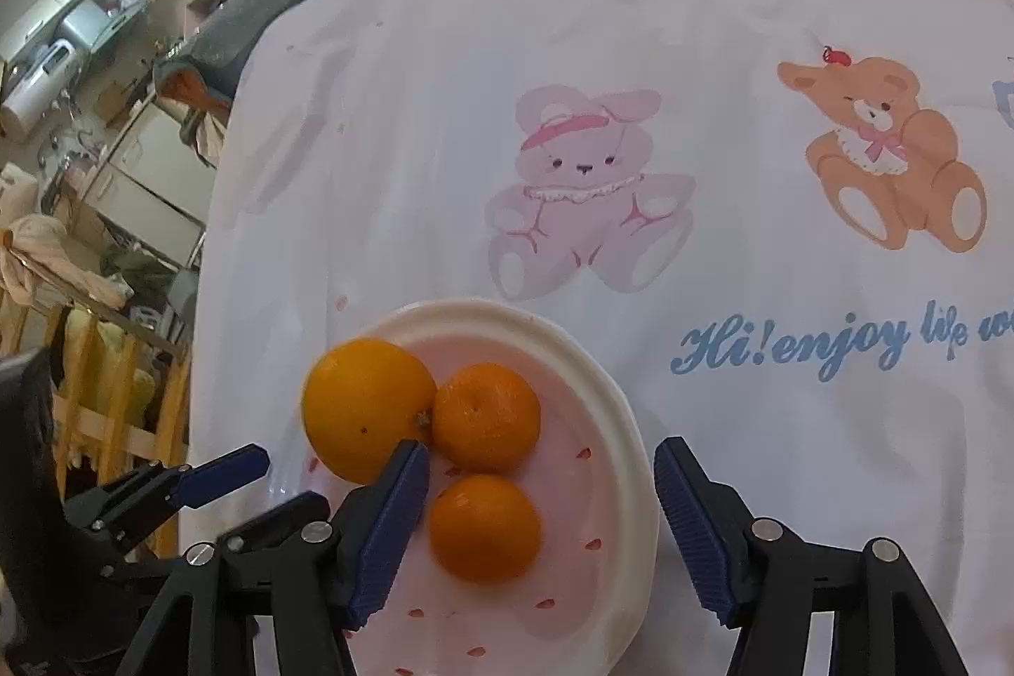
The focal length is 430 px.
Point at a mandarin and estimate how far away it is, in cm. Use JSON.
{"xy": [486, 412], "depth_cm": 16.1}
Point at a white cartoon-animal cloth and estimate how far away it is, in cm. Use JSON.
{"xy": [747, 301], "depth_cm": 15.3}
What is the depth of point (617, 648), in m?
0.11
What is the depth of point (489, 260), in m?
0.22
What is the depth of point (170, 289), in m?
1.39
